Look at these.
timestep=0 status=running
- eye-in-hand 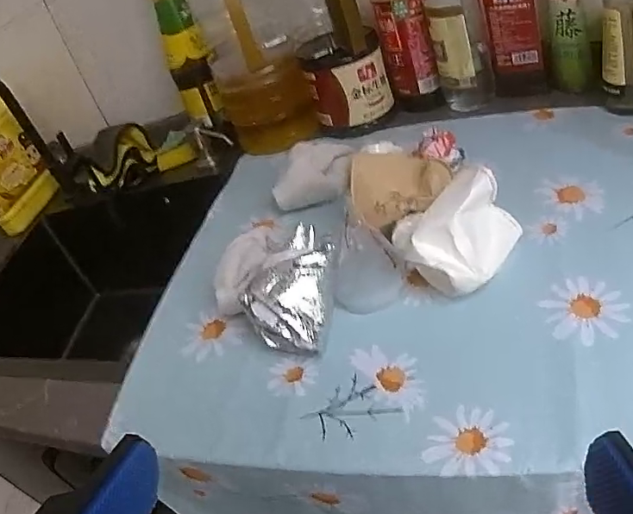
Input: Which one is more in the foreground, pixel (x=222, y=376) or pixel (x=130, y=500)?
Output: Pixel (x=130, y=500)
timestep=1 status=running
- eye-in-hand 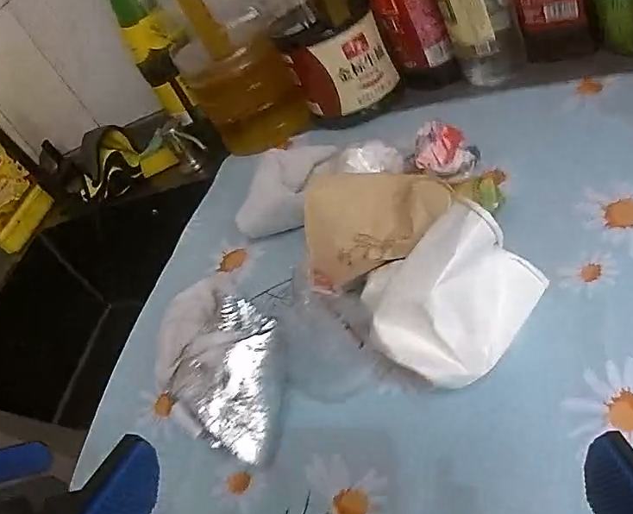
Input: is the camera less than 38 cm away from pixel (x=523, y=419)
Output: Yes
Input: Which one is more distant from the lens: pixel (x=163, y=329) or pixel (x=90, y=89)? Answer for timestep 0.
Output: Pixel (x=90, y=89)
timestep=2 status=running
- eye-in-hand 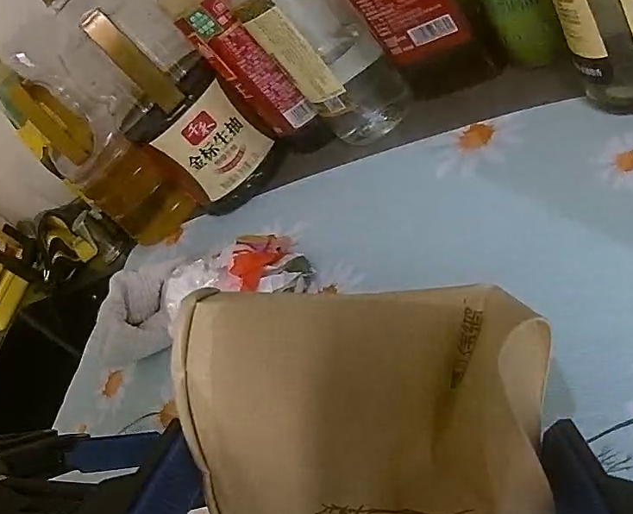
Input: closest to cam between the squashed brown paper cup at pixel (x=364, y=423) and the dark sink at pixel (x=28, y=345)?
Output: The squashed brown paper cup
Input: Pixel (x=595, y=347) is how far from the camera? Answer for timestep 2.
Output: 18.5 cm
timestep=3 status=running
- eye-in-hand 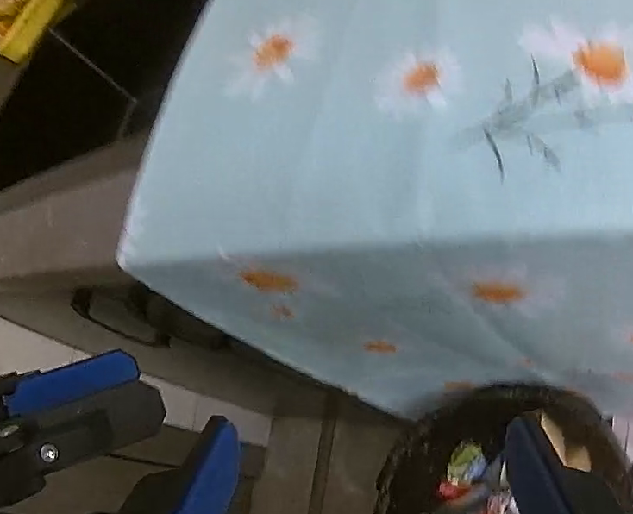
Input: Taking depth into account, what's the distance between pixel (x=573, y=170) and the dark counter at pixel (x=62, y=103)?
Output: 69.4 cm
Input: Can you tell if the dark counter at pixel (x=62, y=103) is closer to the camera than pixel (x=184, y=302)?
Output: No
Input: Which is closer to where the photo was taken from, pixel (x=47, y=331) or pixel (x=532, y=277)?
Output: Pixel (x=532, y=277)
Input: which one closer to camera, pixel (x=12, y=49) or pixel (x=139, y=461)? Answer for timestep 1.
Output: Pixel (x=139, y=461)
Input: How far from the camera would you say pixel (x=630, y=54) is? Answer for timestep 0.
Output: 46.0 cm
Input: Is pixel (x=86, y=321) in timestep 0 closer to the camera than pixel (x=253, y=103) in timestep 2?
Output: No
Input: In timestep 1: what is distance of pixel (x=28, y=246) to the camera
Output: 75.7 cm
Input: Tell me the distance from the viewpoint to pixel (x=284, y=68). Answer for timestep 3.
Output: 26.8 cm
